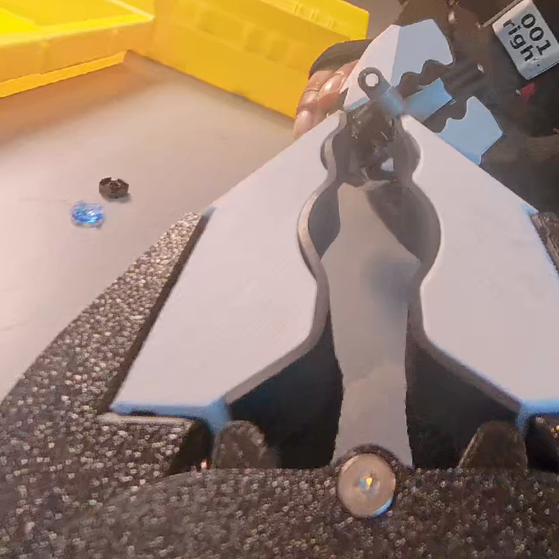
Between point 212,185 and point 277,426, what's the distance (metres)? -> Roughly 0.297 metres
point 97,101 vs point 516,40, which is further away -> Point 97,101
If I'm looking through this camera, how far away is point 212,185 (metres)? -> Roughly 0.358 metres
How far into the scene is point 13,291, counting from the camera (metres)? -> Roughly 0.250 metres
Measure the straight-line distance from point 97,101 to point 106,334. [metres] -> Roughly 0.368 metres
